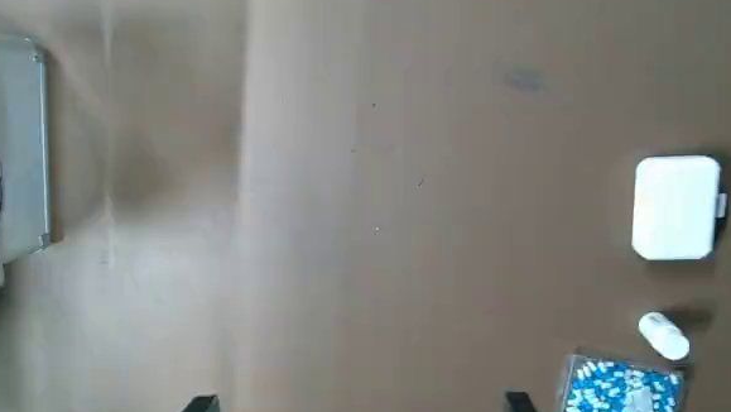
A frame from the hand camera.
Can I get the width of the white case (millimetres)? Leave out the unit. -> 102
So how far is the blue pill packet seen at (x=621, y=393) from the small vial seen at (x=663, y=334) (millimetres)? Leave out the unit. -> 100
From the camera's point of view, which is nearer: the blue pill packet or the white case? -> white case
